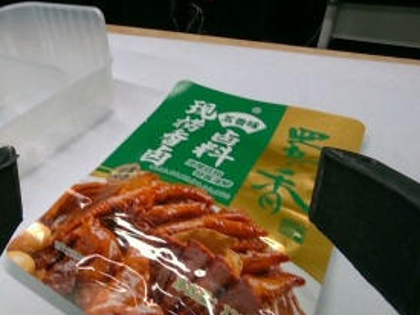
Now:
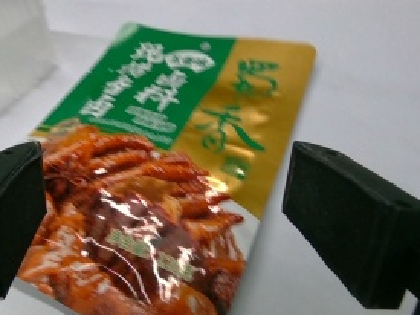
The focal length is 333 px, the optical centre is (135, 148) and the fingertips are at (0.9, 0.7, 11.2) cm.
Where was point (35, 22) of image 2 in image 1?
[103, 71]
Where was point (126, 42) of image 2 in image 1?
[180, 97]
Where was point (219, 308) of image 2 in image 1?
out of view
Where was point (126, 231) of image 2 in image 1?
[190, 279]
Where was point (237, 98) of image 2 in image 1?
[290, 163]
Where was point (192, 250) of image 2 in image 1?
[255, 306]
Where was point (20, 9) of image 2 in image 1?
[89, 58]
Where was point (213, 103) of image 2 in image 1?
[267, 165]
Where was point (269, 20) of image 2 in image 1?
[315, 92]
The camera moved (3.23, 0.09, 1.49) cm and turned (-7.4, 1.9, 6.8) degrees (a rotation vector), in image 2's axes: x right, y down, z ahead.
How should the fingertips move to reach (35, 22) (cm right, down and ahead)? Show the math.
Match in image 1: (103, 71)
Lens distortion: small
Without the rotation = (103, 71) rotated by (7.4, -1.9, -6.8) degrees = (78, 29)
Disparity in x = 78 - 35 = 43 px
Pixels from centre = 78 - 135 = -57 px
Depth = (focal length * move right - pixels from centre * move ahead) / disparity = (333 * 3.23 - (-57) * 1.49) / 43 = (1075.59 - (-84.93)) / 43 = 1160.52 / 43 = 27.0 cm
Right of the camera = (x - centre x) * depth / focal length = (35 - 135) * 27.0 / 333 = -8.1 cm
Down from the camera = (y - centre y) * depth / focal length = (22 - 148) * 27.0 / 333 = -10.2 cm
From the fingertips = (right, down, depth) - fingertips = (-8.1, -10.2, 27.0) - (0.9, 0.7, 11.2) = (-9.0, -10.9, 15.8) cm
Would the fingertips close on that exact spot? no
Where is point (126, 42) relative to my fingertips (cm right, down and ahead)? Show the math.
Match in image 1: (180, 97)
Lens distortion: small
Without the rotation = (180, 97) rotated by (7.4, -1.9, -6.8) degrees = (161, 48)
Disparity in x = 161 - 126 = 35 px
Pixels from centre = 161 - 135 = 26 px
Depth = (focal length * move right - pixels from centre * move ahead) / disparity = (333 * 3.23 - 26 * 1.49) / 35 = (1075.59 - 38.74) / 35 = 1036.85 / 35 = 29.6 cm
Right of the camera = (x - centre x) * depth / focal length = (126 - 135) * 29.6 / 333 = -0.8 cm
Down from the camera = (y - centre y) * depth / focal length = (42 - 148) * 29.6 / 333 = -9.4 cm
From the fingertips = (right, down, depth) - fingertips = (-0.8, -9.4, 29.6) - (0.9, 0.7, 11.2) = (-1.7, -10.1, 18.4) cm
Would the fingertips close on that exact spot? no
